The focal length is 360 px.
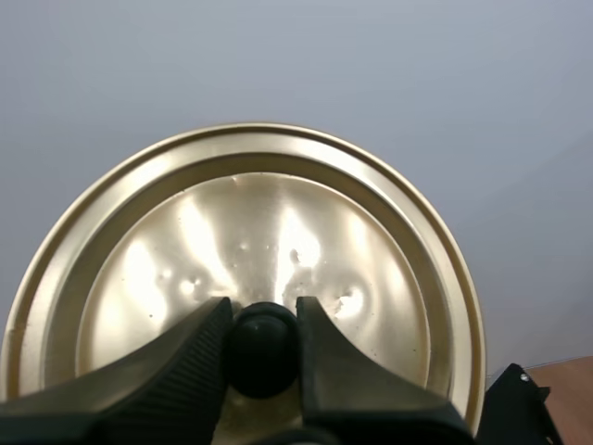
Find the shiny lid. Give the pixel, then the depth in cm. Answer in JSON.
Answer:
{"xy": [279, 223], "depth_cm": 14.9}

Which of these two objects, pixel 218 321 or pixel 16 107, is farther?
pixel 16 107

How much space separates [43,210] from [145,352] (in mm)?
267

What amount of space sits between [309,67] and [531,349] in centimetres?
59.5

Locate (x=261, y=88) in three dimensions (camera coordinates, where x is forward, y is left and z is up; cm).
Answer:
(29.9, 3.4, 11.1)

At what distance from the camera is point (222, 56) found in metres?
0.279

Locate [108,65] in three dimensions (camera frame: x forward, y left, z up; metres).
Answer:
(0.260, 0.142, 0.114)

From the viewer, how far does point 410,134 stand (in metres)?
0.355

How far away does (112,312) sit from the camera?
5.40 inches

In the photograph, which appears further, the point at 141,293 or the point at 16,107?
the point at 16,107

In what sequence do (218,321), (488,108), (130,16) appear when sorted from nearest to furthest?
(218,321)
(130,16)
(488,108)

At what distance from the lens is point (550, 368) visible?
2.074 ft

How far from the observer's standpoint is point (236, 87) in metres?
0.293

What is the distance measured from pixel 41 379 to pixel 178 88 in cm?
22.5

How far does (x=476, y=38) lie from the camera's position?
1.084ft

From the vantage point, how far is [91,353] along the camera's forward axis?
13.3cm

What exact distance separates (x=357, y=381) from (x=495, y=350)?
24.36 inches

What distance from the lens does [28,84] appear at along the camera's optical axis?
0.819ft
